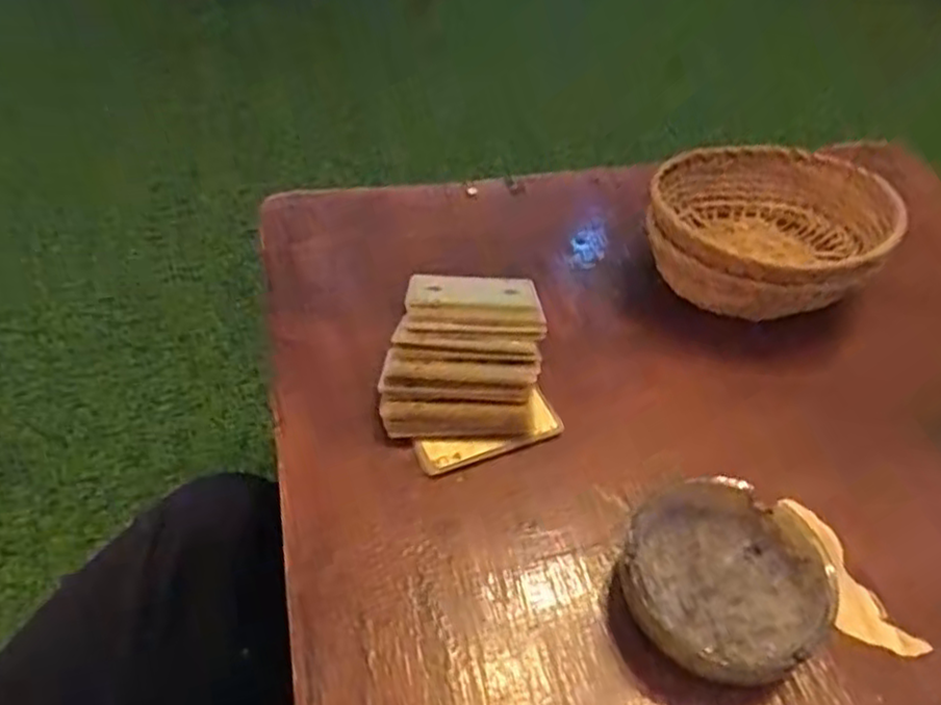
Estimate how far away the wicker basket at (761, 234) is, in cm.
51.9
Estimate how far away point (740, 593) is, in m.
0.35
